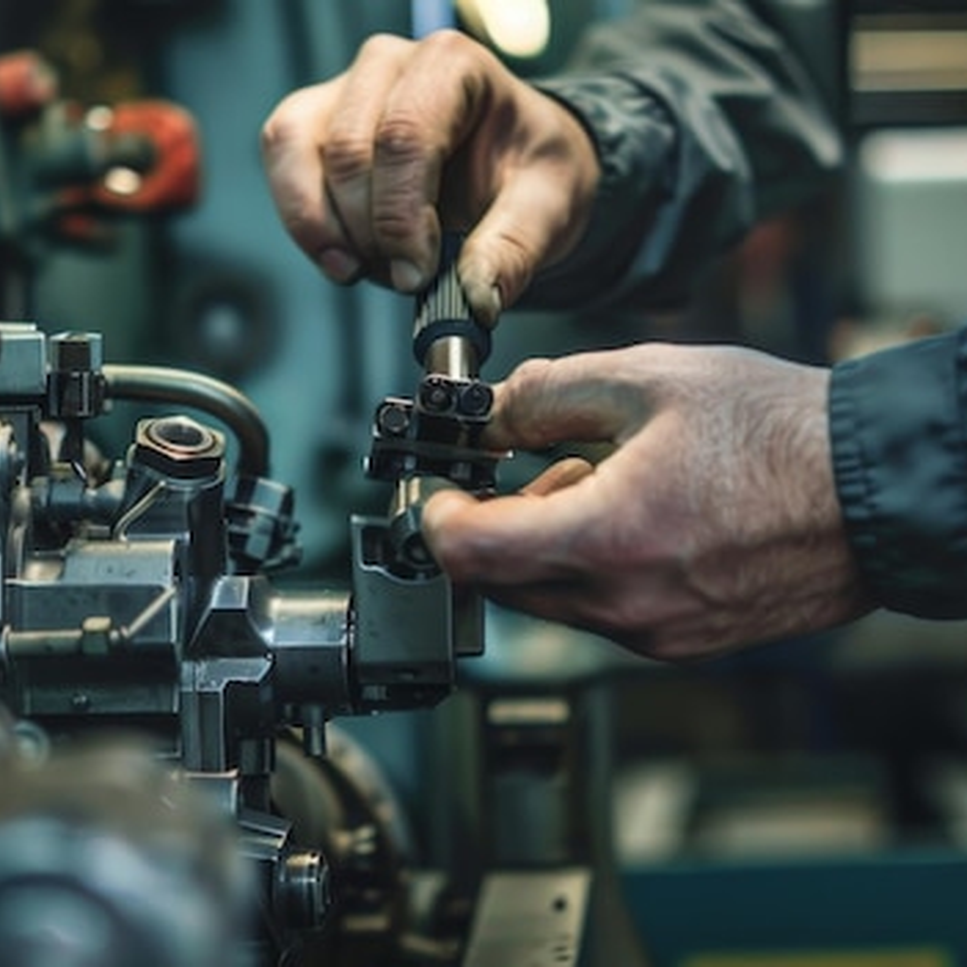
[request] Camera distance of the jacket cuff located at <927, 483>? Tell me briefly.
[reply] Roughly 1.104 metres from the viewpoint.
